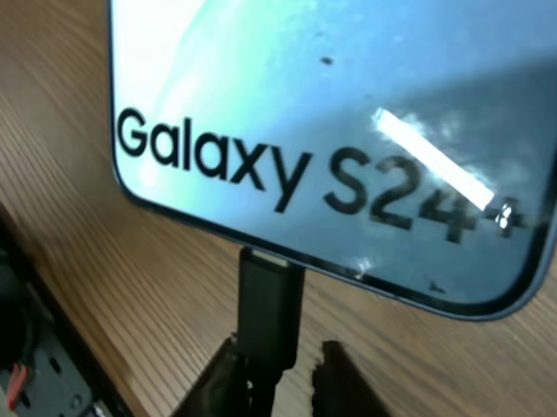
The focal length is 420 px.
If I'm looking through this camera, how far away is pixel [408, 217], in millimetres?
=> About 51 millimetres.
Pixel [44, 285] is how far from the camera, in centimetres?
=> About 38.5 centimetres.
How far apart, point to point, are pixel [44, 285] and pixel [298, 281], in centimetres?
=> About 38.7 centimetres.
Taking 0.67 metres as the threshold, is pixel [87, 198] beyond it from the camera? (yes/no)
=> No.
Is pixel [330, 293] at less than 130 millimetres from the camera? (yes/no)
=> No.
